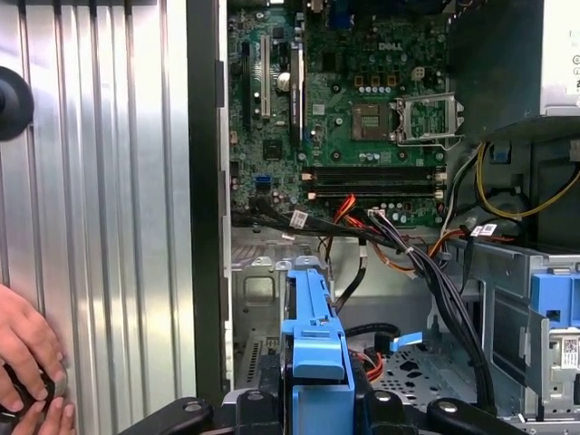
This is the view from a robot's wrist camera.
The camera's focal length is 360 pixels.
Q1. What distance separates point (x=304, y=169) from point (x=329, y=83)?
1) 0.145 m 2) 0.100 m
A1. 2

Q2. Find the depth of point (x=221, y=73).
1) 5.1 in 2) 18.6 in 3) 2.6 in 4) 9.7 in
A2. 4

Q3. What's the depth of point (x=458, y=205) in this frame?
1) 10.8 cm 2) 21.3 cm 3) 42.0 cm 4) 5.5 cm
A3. 3

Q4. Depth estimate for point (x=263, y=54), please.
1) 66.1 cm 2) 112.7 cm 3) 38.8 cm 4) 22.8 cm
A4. 3

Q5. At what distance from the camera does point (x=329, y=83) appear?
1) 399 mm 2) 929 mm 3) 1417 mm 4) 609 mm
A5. 1

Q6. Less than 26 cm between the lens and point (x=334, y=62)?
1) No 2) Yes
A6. 1

